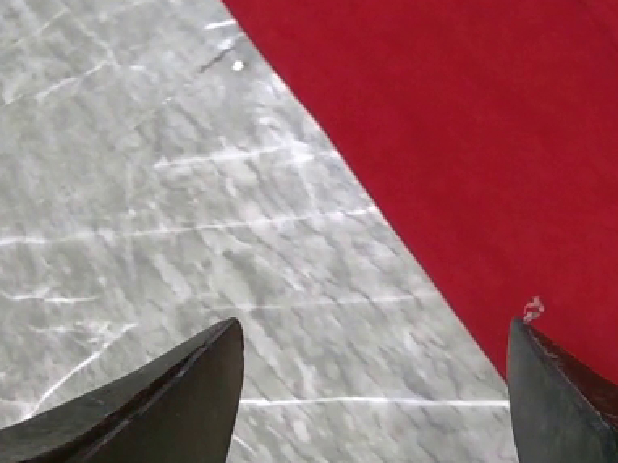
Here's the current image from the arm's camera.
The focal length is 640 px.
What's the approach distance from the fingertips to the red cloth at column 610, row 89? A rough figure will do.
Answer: Roughly 9cm
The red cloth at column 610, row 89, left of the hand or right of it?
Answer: Right
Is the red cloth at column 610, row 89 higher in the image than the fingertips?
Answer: Yes
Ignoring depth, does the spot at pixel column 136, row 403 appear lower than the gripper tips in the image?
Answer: Yes
